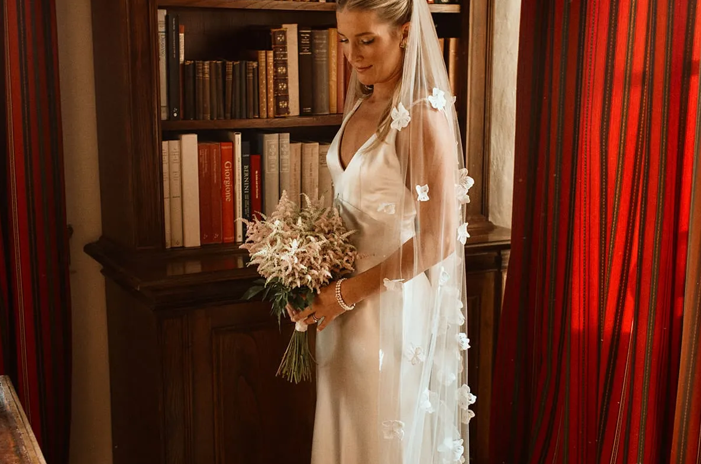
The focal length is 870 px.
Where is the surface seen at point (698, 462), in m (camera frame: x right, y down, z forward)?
(0.82, 0.54, 2.06)

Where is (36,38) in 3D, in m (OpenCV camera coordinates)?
(-0.82, -0.51, 2.29)

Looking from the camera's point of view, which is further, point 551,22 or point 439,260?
point 551,22

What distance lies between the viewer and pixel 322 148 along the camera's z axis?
257 centimetres

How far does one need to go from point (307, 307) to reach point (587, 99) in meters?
0.93

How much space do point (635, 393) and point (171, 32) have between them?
151cm

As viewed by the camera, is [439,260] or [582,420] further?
[582,420]

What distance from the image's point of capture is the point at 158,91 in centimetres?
223

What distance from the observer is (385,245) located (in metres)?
2.04

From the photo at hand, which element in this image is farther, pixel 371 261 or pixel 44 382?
pixel 44 382

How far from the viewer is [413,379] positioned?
2.06m

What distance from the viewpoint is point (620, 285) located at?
224 centimetres

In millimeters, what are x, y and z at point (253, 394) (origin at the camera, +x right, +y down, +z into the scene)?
(-267, 447, 2396)

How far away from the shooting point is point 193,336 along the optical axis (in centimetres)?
227

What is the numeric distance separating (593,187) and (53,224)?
1460mm

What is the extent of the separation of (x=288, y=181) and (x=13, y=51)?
81 cm

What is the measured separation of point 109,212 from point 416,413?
3.47 feet

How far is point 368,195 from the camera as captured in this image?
6.60ft

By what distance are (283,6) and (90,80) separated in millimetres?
598

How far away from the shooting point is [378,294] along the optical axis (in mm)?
2039

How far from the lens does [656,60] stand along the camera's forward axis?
82.2 inches
